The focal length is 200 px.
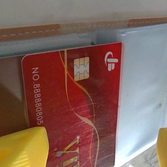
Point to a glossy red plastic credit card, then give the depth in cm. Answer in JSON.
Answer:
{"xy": [73, 112], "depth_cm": 10.1}

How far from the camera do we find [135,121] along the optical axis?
0.434 feet

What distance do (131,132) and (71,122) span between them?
0.171 feet

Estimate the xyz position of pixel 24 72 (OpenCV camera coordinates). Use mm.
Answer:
(-23, -4, 81)

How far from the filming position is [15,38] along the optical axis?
0.087 metres

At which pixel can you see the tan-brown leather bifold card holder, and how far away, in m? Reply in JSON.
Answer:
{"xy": [65, 31], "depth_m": 0.099}

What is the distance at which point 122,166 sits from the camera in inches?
6.50

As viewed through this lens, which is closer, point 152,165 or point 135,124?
point 135,124

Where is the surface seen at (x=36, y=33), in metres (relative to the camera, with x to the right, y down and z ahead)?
(-0.021, -0.022, 0.091)

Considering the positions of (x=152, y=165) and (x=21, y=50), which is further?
(x=152, y=165)

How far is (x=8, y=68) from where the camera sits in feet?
0.256

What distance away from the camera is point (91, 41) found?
0.106 m

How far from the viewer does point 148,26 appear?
0.115m

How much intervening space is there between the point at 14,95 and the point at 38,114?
1.4 centimetres

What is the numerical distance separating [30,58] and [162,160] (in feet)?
0.237

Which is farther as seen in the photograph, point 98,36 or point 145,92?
point 145,92

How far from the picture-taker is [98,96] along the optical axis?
0.348 ft

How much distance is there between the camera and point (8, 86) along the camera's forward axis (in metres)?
0.080
